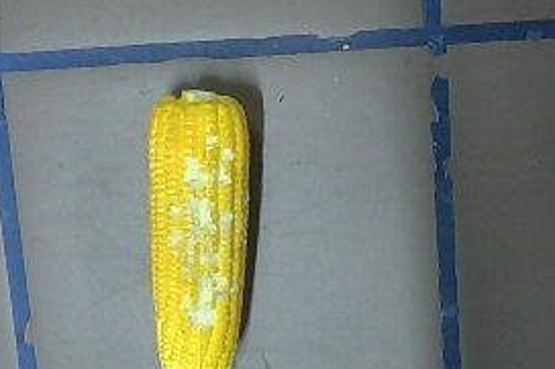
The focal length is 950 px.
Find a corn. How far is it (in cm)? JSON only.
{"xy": [196, 129], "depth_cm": 46.9}
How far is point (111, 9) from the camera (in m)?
0.502
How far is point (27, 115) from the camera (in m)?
0.513
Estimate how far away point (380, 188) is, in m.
0.519
